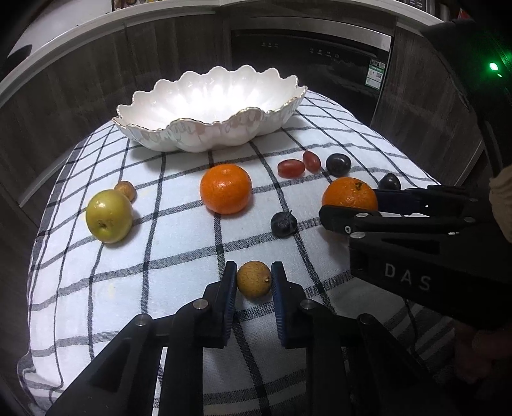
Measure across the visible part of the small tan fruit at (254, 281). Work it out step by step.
Real span ≈ 2.4 cm
Opposite edges: (254, 260), (254, 300)
Span in the image = 300 − 260 = 40 px
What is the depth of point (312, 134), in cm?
25.9
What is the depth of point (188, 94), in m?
0.32
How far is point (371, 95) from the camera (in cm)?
39.0
